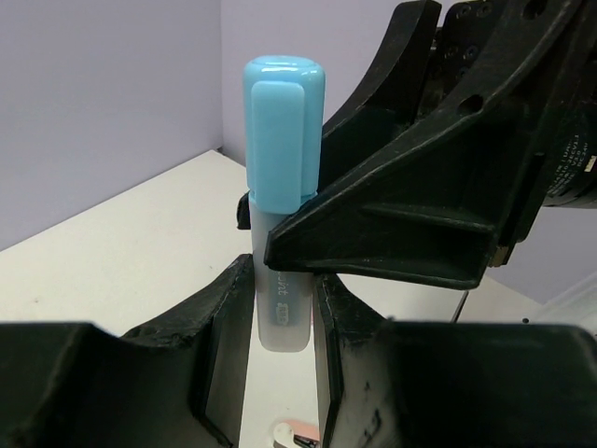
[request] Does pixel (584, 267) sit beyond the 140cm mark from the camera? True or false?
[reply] False
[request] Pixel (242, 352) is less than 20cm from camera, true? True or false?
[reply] True
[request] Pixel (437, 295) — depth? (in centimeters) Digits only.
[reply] 69.2
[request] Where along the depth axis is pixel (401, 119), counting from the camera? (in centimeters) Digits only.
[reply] 15.8
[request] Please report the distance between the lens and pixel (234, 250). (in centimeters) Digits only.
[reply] 71.0
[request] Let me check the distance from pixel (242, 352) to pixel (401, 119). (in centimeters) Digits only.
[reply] 11.4
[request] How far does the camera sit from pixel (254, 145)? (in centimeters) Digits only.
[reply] 10.9
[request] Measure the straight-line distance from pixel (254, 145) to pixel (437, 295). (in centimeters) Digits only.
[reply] 66.3
